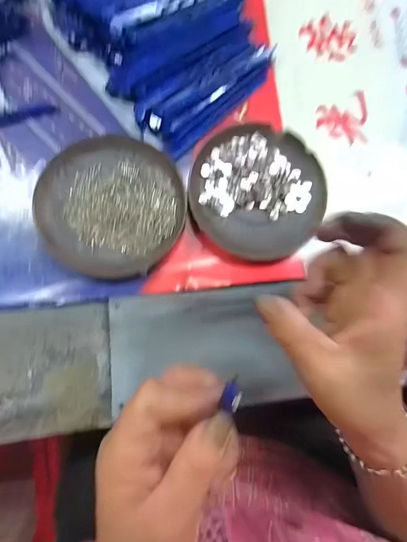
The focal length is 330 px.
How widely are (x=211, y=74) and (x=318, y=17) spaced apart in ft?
0.41

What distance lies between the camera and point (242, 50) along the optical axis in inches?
11.40

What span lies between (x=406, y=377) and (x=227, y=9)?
1.158 ft

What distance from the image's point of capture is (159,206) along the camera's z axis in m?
0.27

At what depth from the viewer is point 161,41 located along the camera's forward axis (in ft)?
0.90

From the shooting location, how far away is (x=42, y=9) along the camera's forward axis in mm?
295

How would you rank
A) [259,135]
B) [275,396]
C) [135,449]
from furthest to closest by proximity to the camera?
[259,135] > [275,396] > [135,449]

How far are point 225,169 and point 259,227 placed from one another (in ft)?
0.18

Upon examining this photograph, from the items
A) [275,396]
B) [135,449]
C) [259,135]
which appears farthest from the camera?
[259,135]

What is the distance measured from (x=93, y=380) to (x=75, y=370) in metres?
0.02

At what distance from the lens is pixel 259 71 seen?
0.29 meters

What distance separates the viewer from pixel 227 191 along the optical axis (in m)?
0.28

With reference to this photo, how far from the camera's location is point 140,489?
0.17m

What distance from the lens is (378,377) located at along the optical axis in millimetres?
176

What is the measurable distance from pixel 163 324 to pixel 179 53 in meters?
0.23

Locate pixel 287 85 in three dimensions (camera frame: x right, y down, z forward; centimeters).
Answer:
(7.8, -17.3, 30.5)

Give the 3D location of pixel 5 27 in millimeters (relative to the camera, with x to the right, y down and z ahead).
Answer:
(-168, -206, 278)

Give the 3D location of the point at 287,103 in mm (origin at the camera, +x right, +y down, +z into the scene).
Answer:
(78, -155, 303)

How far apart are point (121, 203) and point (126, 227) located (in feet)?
0.07

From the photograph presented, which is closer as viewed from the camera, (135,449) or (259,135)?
(135,449)

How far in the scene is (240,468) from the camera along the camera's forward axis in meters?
0.33

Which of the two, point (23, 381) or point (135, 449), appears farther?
point (23, 381)
